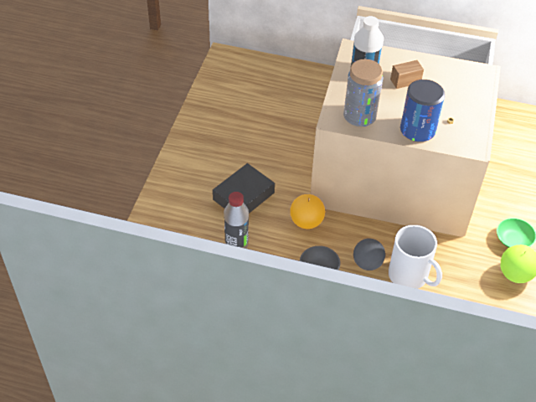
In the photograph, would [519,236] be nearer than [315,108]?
Yes

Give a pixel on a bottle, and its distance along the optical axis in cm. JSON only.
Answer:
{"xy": [368, 42], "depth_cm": 177.3}

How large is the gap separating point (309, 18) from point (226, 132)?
366 millimetres

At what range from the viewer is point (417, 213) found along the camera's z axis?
6.179 feet

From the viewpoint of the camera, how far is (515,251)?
1.793 meters

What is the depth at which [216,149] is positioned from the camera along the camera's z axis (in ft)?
6.748

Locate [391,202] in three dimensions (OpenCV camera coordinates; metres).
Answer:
(0.268, 0.003, 1.875)

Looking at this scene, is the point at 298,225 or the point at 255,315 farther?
the point at 298,225

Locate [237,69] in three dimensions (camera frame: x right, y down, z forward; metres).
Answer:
(-0.079, -0.340, 2.237)

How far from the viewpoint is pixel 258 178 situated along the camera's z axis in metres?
1.951

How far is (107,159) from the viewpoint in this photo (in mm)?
3170

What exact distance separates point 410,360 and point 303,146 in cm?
88.3

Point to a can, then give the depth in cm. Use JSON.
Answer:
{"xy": [422, 110], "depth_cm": 167.2}

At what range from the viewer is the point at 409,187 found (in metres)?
1.825

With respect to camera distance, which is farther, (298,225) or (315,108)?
(315,108)

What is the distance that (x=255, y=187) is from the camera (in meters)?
1.935

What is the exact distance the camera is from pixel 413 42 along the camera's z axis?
2.054m

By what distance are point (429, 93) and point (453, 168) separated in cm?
17.4

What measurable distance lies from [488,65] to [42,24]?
2.311m
